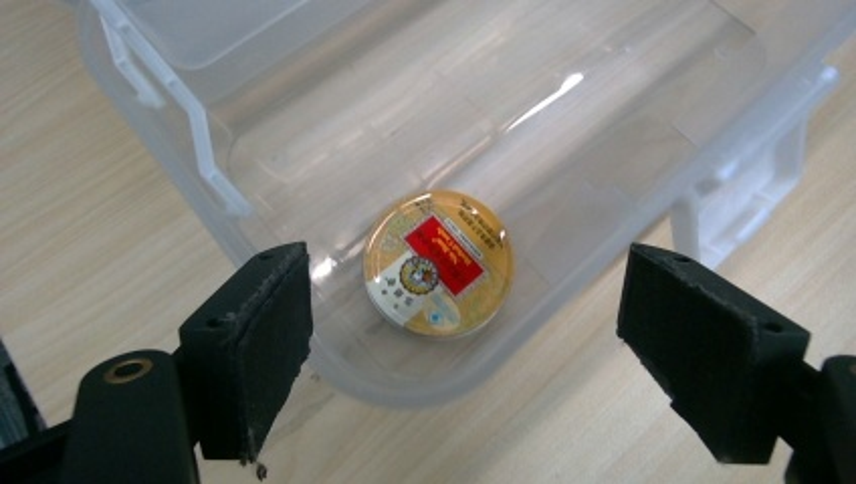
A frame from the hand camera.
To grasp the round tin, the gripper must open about 71 millimeters.
